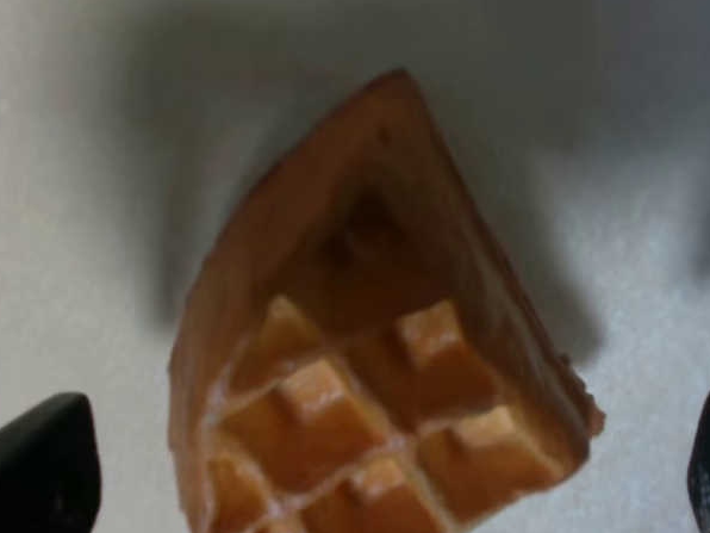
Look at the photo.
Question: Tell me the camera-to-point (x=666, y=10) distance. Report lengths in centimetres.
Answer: Somewhere near 12.6 centimetres.

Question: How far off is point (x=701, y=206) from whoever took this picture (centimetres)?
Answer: 14.2 centimetres or so.

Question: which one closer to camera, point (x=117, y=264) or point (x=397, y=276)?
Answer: That would be point (x=397, y=276).

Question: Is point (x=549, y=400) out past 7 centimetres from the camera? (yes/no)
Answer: Yes.

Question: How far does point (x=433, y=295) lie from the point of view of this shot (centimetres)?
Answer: Depth: 11.5 centimetres.

